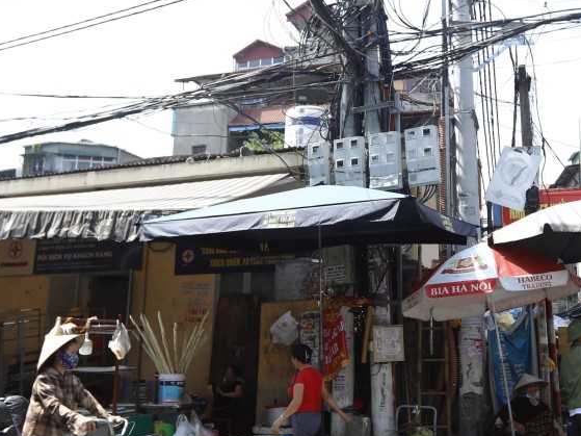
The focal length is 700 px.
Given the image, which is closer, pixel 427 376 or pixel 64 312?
pixel 427 376

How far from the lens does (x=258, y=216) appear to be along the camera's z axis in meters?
7.40

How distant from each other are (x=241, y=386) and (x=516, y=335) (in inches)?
170

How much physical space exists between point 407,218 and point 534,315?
4.74m

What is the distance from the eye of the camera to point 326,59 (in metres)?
10.8

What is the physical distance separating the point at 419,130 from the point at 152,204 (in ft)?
12.4

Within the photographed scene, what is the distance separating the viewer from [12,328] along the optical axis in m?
12.7

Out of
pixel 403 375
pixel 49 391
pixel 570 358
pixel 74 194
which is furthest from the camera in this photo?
pixel 74 194

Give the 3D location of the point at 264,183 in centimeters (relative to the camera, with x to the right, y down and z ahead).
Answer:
(-38, -53, 1082)

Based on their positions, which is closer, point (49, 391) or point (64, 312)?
point (49, 391)

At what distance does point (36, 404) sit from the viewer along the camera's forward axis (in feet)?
16.0

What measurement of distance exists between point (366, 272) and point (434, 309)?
1.38 meters

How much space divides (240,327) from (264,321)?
2.91ft

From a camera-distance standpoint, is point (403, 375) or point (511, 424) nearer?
point (511, 424)

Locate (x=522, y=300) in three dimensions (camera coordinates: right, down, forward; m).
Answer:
(2.73, 0.96, 8.08)

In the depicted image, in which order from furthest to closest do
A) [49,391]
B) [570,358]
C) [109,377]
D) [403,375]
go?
1. [109,377]
2. [403,375]
3. [570,358]
4. [49,391]

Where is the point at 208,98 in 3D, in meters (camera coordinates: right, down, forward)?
(-1.17, -1.74, 10.28)

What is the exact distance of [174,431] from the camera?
8363 millimetres

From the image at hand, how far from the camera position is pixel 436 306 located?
7.78 meters

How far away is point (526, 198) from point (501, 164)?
0.97 m

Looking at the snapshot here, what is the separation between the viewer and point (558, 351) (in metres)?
11.4

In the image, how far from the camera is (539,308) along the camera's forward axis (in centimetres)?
1095

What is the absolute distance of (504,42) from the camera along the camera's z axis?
28.1 ft
